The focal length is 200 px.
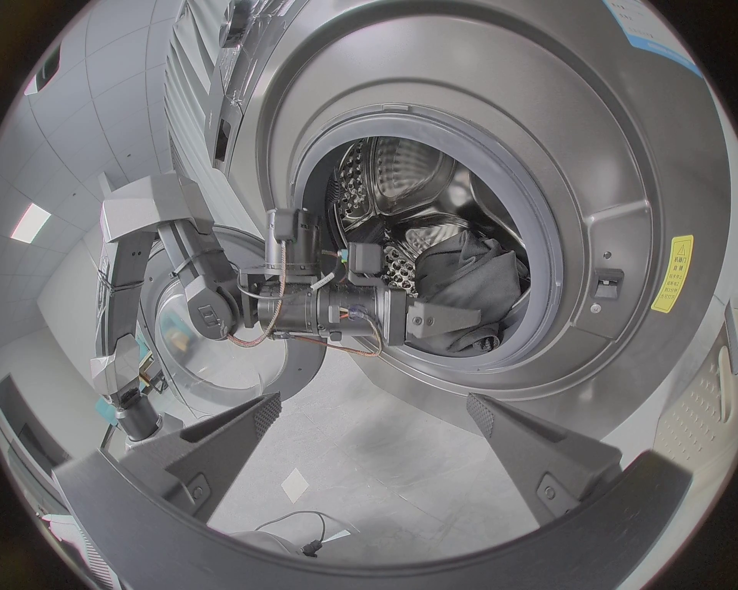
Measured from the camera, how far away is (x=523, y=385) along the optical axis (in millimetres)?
186

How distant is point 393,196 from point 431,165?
0.138 m

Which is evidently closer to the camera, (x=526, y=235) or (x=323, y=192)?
(x=526, y=235)

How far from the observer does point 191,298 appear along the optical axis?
0.499ft

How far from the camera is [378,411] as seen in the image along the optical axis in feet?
1.888

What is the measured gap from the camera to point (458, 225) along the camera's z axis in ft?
1.338

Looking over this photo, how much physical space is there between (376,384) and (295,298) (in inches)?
21.63

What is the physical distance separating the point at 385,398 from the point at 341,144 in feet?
2.174

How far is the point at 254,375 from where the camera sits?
1.357 feet

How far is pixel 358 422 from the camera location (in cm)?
57.2

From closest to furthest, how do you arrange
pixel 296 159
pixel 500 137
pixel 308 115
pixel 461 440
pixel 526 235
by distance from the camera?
pixel 500 137, pixel 526 235, pixel 308 115, pixel 296 159, pixel 461 440

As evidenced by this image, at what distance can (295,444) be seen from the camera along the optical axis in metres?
0.583

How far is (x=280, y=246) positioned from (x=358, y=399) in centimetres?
63.4

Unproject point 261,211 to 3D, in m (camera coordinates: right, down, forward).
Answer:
(-0.189, -0.148, 0.310)

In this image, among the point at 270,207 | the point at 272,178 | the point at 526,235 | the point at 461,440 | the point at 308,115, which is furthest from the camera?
the point at 461,440

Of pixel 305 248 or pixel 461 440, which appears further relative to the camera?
pixel 461 440

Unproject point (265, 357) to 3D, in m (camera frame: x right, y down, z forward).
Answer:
(-0.227, 0.138, 0.395)

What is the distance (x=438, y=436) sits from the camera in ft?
1.430

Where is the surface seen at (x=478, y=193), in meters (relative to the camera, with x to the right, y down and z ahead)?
(0.209, -0.194, 0.327)

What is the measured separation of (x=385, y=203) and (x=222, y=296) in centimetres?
45.9

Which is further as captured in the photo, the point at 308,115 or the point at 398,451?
the point at 398,451

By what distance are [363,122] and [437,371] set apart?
0.330 m

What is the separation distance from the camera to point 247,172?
0.249 metres
